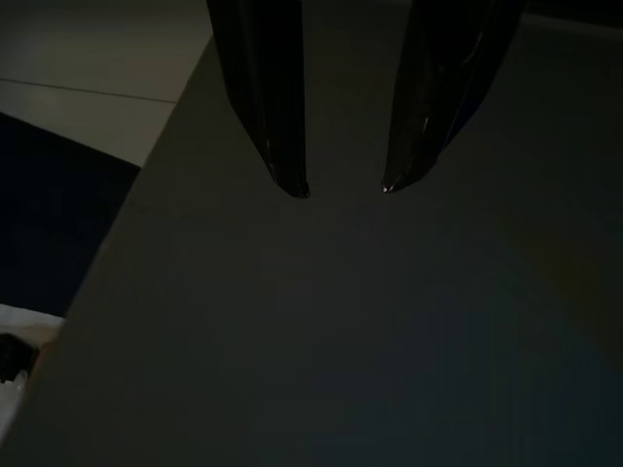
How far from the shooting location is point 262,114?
0.07 m

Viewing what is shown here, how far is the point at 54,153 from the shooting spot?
3.092 ft

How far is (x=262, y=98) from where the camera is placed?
72mm

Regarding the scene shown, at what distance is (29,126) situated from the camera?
2.934 ft
